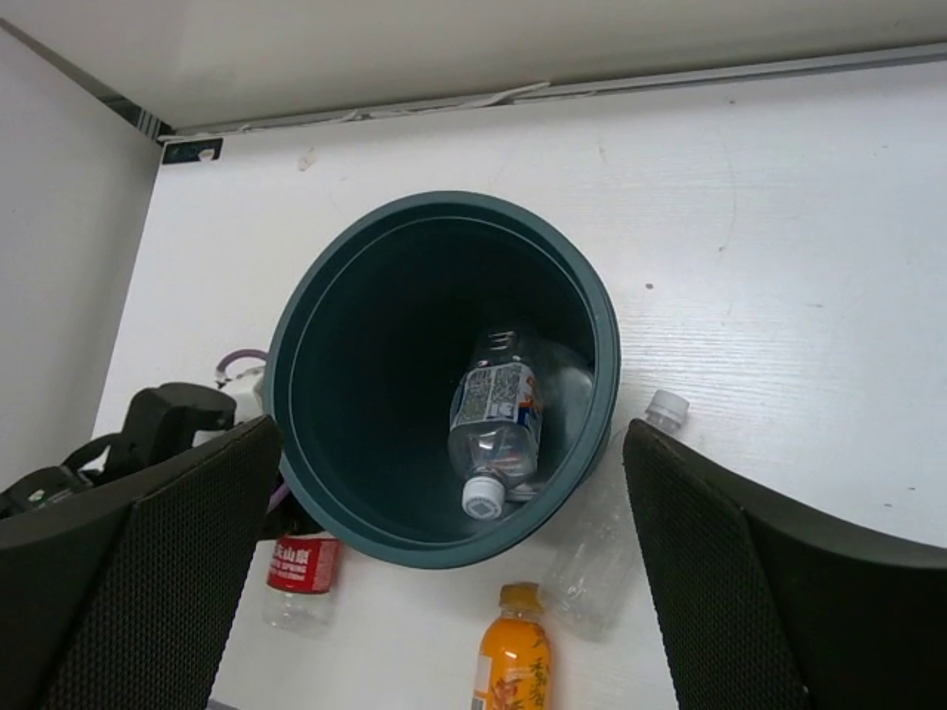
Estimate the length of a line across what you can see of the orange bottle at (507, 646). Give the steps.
Actual size ≈ 5.7 cm
Edge pixels: (481, 646), (549, 646)
Apparent size = 549 - 481 = 68 px
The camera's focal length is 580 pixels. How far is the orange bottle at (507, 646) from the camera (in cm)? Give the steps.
Distance = focal length · actual size / apparent size = 580 · 5.7 / 68 = 48.6 cm
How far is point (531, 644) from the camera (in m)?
0.47
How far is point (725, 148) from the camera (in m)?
0.56
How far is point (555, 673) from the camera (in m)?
0.51
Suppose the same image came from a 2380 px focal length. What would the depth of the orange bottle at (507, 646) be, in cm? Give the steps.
Distance = focal length · actual size / apparent size = 2380 · 5.7 / 68 = 199.5 cm
